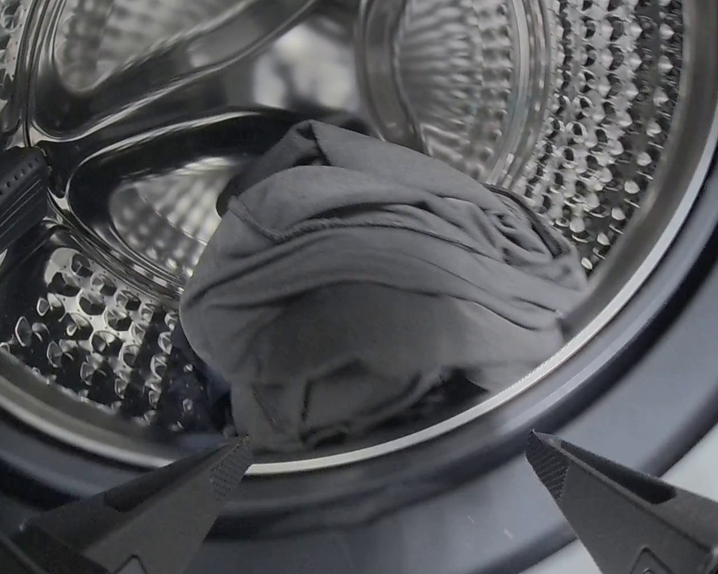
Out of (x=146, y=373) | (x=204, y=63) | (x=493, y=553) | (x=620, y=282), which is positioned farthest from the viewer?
(x=146, y=373)

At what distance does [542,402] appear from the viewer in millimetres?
117

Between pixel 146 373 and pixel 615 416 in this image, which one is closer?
pixel 615 416

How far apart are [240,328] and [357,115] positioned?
0.642ft

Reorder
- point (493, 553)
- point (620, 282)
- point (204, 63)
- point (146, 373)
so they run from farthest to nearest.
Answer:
1. point (146, 373)
2. point (204, 63)
3. point (620, 282)
4. point (493, 553)

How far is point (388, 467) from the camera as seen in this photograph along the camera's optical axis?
11.7cm

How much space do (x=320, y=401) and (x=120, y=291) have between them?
24.6cm

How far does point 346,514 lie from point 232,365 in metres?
0.076

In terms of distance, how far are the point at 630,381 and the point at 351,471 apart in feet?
0.435

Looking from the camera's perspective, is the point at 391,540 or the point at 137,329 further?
the point at 137,329

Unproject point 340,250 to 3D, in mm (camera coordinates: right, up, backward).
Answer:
(-6, 13, -100)

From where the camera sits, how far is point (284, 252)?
10.1cm

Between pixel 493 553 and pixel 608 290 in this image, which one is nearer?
pixel 493 553

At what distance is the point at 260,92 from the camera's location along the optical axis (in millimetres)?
195

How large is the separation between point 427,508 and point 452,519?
0.037ft

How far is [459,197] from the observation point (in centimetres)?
12.6

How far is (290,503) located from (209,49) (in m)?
0.281

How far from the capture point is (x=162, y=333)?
0.798 feet

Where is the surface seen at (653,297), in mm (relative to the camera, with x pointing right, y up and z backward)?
(135, -5, -97)

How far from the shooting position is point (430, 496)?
106 mm

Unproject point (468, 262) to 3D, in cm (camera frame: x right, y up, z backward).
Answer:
(4.0, 0.9, -10.3)

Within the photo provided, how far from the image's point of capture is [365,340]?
0.318 ft

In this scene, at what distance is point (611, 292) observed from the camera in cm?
11.8
